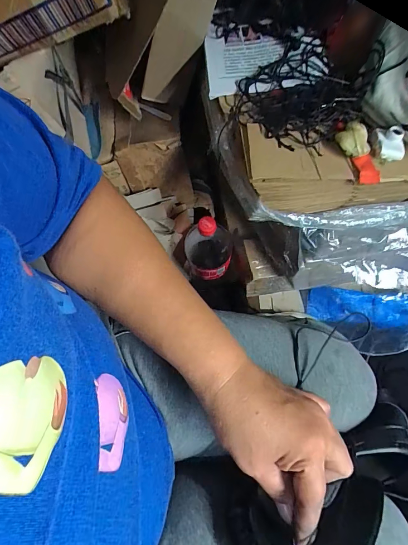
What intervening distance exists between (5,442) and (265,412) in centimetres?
16.0

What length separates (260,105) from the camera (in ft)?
1.312

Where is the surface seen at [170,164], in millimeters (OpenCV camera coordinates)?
(-57, -182, 540)

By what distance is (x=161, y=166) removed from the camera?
0.539 meters

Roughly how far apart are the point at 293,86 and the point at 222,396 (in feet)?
1.243

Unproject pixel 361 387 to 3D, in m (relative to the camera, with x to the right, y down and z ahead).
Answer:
(0.150, 0.109, 0.303)

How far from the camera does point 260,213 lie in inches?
15.39

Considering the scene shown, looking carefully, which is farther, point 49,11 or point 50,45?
point 50,45

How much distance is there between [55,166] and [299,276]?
434 millimetres

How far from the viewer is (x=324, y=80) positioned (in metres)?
0.399

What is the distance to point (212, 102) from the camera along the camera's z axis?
1.381ft

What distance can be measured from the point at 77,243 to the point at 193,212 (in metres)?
0.436

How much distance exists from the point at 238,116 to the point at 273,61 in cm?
9.1

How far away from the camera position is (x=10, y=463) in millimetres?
115

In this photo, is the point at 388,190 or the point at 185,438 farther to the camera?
the point at 388,190

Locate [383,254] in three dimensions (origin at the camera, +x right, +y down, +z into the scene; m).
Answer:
(0.234, -0.023, 0.414)

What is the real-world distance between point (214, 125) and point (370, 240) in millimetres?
252

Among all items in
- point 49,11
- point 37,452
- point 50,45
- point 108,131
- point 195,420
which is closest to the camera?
point 37,452

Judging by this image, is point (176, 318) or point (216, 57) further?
point (216, 57)

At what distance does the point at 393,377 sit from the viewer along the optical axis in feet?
2.310

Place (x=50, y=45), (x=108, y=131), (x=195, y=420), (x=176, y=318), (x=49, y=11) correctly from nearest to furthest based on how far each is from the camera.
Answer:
(x=176, y=318) → (x=195, y=420) → (x=49, y=11) → (x=50, y=45) → (x=108, y=131)

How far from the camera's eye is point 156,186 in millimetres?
576

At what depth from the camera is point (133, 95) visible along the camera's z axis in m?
0.534
